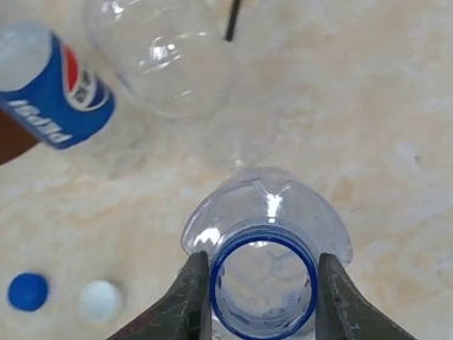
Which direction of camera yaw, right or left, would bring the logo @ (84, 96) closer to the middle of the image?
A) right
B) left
B) left
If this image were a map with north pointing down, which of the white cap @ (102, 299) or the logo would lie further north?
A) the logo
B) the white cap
B) the white cap
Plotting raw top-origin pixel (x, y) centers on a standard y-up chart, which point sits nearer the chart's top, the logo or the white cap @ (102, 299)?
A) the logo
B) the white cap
B) the white cap
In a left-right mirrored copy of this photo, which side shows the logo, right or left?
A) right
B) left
A) right
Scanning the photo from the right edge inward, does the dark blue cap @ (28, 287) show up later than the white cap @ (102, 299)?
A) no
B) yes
B) yes
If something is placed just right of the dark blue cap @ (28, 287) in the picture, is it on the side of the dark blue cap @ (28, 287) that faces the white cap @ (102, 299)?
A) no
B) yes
B) yes
